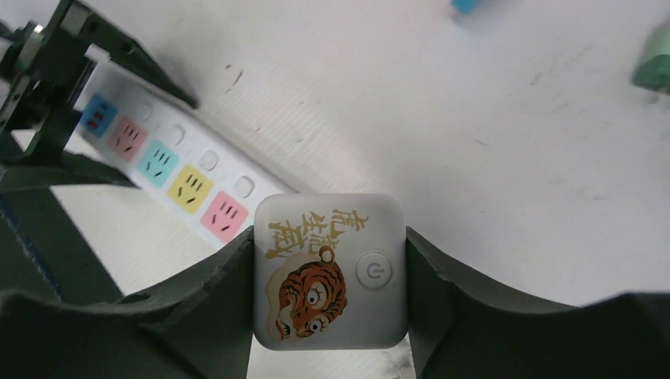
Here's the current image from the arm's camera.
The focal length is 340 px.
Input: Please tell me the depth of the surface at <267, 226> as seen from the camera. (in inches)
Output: 4.7in.
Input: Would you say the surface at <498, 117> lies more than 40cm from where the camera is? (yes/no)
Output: No.
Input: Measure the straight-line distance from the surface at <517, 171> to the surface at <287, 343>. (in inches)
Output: 9.3in.
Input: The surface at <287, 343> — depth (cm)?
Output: 11.8cm.
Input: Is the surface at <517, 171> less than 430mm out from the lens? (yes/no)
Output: Yes.
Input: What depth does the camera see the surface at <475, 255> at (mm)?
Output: 276mm.
